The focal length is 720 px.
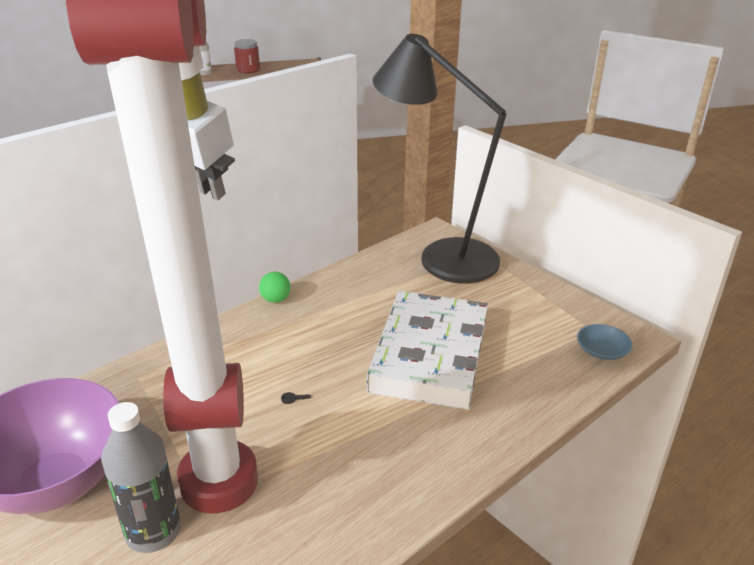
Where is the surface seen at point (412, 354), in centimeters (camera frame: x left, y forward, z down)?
(-5.3, 108.1, 10.7)

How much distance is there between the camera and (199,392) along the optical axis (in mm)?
790

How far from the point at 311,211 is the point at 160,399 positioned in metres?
0.699

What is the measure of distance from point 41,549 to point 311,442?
0.343 meters

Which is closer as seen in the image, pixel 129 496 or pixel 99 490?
pixel 129 496

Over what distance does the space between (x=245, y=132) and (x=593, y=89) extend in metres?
1.745

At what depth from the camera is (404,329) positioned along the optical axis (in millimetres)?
1132

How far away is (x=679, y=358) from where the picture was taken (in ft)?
4.134

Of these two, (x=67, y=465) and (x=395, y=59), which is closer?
(x=67, y=465)

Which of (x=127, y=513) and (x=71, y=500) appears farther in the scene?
(x=71, y=500)

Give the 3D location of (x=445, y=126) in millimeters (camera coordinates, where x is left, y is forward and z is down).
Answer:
(-215, 2256, -485)

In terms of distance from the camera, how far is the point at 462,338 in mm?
1113

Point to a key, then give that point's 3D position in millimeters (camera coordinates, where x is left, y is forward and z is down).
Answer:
(293, 397), at (121, 1046, 167)

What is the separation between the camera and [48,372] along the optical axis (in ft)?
4.461

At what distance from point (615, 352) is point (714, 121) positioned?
362.1 centimetres

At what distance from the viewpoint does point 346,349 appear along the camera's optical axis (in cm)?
114.3

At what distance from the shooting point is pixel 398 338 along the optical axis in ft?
3.647

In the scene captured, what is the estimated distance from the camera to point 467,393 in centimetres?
102.0
